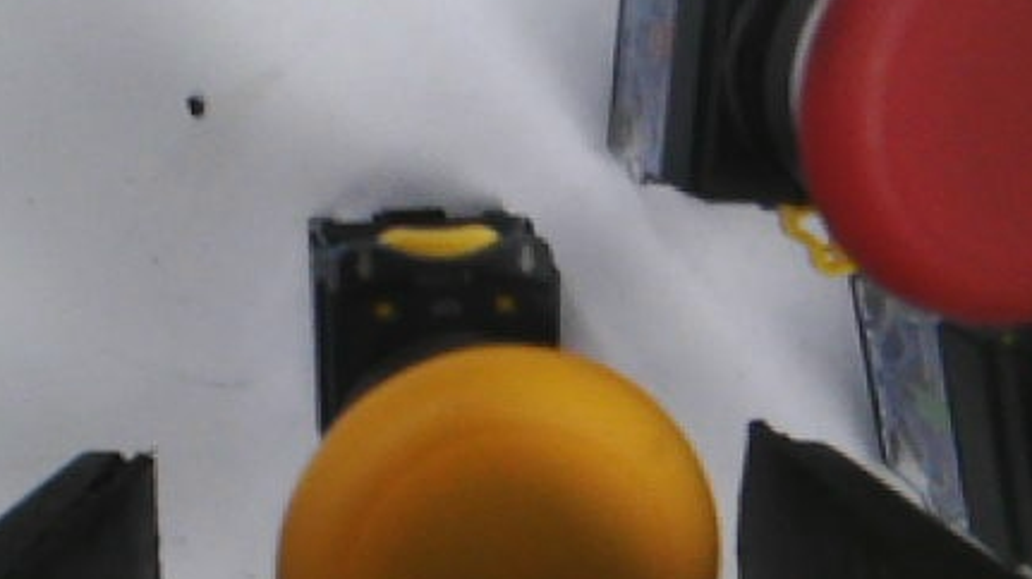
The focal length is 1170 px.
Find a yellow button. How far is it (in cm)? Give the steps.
Position in the image: (501, 534)
Edges: (281, 562), (717, 562)
Span in pixels = 717 - 281 = 436 px
Actual span ≈ 3.7 cm
Depth = focal length * actual span / span in pixels = 1170 * 3.7 / 436 = 9.9 cm
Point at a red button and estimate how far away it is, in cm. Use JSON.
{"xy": [1006, 84], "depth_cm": 9.5}
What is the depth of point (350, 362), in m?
0.141
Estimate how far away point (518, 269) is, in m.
0.141
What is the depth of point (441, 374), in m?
0.098
